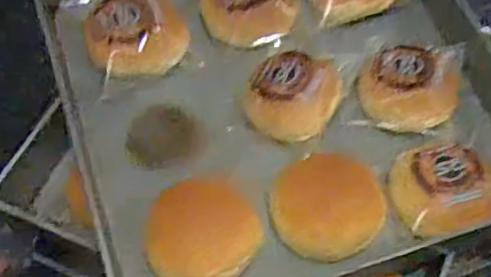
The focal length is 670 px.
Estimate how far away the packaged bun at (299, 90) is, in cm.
63.9
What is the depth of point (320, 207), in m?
0.57
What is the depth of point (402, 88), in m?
0.64
